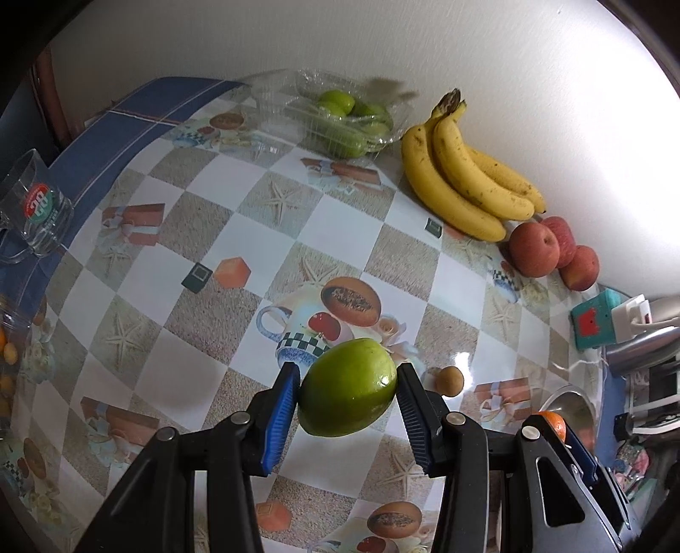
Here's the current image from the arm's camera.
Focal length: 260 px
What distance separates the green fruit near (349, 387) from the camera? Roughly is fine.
It's roughly 98 millimetres from the lens.
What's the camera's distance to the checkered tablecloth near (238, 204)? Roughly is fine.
Roughly 226 millimetres from the viewpoint.
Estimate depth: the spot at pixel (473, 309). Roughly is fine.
Approximately 249 millimetres.
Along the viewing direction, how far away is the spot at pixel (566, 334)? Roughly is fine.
Maybe 286 millimetres.
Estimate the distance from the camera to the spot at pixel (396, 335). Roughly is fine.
Its depth is about 222 millimetres.
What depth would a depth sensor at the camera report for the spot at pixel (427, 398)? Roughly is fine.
The spot at pixel (427, 398) sits about 84 millimetres away.
